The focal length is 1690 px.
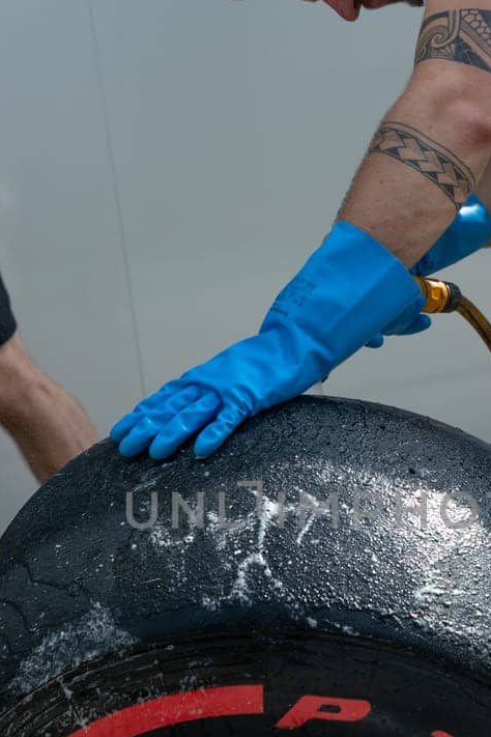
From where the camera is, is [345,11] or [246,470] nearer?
[246,470]

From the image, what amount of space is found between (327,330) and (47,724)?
593mm

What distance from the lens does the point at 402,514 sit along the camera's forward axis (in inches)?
78.2

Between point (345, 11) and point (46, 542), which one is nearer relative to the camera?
point (46, 542)

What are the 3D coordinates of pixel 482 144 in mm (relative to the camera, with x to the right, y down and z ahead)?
(308, -290, 2210)

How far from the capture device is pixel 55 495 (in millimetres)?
2154

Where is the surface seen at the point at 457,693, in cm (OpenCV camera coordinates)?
(24, 36, 186)

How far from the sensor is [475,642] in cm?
188

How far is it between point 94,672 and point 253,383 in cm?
41

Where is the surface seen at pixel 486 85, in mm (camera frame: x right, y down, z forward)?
(307, -359, 2171)

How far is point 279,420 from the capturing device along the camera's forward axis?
2095mm

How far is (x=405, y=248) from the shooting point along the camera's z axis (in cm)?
217

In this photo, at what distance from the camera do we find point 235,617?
1.88 meters

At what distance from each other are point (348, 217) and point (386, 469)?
0.33 m

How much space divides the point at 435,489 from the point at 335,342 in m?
0.23

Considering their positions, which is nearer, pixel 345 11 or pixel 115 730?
pixel 115 730

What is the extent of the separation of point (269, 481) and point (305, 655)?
0.23 m

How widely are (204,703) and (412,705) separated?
0.77 ft

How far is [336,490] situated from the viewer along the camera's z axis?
200 centimetres

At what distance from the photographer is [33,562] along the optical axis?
6.78 ft

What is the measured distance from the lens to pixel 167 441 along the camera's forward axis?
2048 millimetres
